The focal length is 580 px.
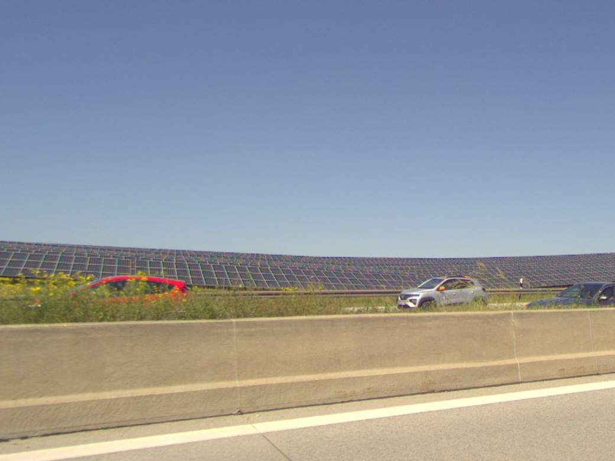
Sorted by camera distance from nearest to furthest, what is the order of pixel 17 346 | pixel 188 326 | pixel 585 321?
pixel 17 346 < pixel 188 326 < pixel 585 321

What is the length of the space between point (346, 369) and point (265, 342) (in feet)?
3.15

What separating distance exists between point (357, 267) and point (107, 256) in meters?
23.1

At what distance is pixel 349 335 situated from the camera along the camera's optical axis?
647 centimetres

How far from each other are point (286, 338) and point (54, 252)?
166 feet

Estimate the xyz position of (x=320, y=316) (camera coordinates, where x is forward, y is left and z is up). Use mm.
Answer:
(6388, -153, -900)

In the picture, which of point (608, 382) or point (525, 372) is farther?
point (525, 372)

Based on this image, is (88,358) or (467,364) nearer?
(88,358)

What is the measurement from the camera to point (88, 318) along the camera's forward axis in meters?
5.94

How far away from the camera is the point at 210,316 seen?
617cm

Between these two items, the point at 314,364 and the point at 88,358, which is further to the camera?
the point at 314,364

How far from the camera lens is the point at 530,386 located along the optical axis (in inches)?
258

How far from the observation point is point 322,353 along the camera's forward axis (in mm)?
6343

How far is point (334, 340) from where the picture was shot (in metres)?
6.41

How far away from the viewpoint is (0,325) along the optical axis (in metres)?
5.37

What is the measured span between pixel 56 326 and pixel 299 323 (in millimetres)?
2229

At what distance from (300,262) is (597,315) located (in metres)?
59.1

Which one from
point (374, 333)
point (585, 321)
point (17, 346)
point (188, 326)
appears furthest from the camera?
point (585, 321)

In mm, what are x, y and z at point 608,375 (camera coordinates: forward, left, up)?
(7156, -4026, -1866)

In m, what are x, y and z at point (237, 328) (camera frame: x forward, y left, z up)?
(6.11, 0.69, -0.96)

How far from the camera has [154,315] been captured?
6.26m

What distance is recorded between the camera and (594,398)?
5.94m

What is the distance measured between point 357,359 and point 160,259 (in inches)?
1958
